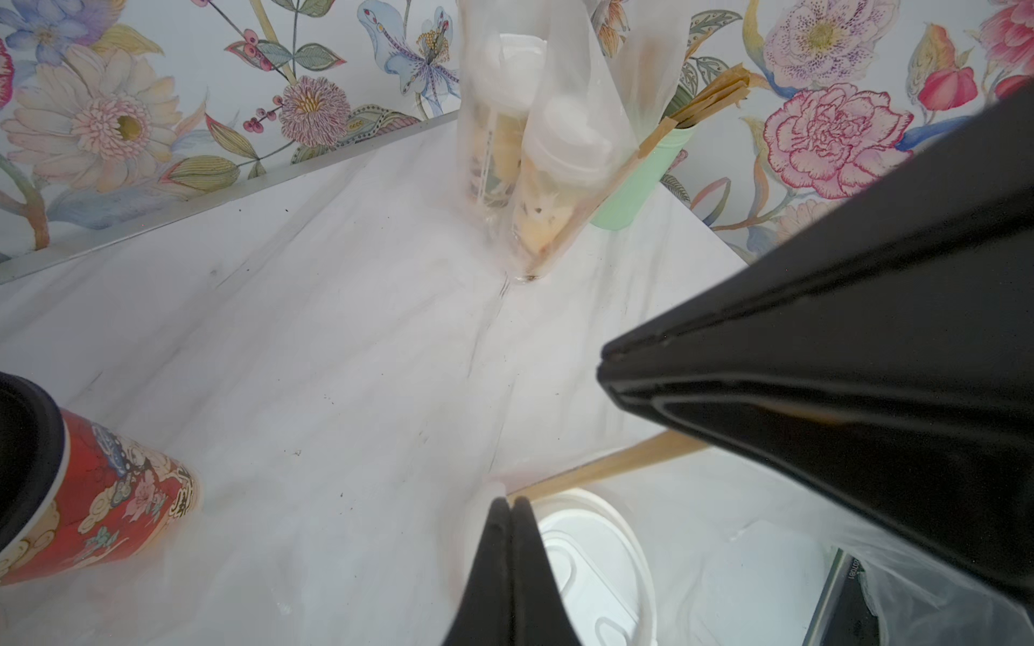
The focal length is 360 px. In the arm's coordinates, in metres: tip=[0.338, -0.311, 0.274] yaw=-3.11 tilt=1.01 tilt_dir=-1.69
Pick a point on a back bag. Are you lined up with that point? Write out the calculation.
Back bag: at (559, 140)
Going straight down, the gripper lands at: (444, 534)
Offset right in the image ≈ 0.053 m
Offset up in the image ≈ 0.247 m
Image right, in the arm's axes = (cos(yaw), sin(yaw)) = (cos(-3.11), sin(-3.11)) = (-1.000, -0.032)
Image up, in the arm's axes = (-sin(yaw), cos(yaw)) = (0.032, -1.000)
Move = offset right * image right + offset up * image up = 0.053 * (-1.000, -0.032) + 0.247 * (0.032, -1.000) = (-0.045, -0.249) m
Target = tip + move = (0.338, -0.311) + (-0.045, -0.249) = (0.293, -0.560) m
Distance to move = sqrt((-0.045)^2 + (-0.249)^2) = 0.253 m
Lined up (within 0.02 m)? 0.253 >= 0.02, so no
